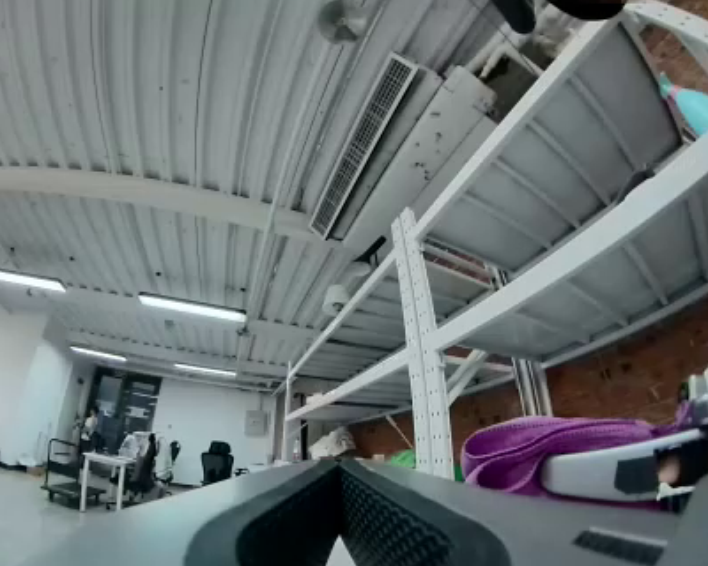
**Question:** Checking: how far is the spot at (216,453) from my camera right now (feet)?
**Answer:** 10.0

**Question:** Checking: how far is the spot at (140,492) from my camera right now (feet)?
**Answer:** 7.8

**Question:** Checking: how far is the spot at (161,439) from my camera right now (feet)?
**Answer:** 9.0

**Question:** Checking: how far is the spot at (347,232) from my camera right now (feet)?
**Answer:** 6.7

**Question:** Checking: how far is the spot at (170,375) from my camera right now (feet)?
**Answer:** 16.0

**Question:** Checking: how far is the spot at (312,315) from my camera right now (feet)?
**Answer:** 12.1

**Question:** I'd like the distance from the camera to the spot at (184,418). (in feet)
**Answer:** 15.2

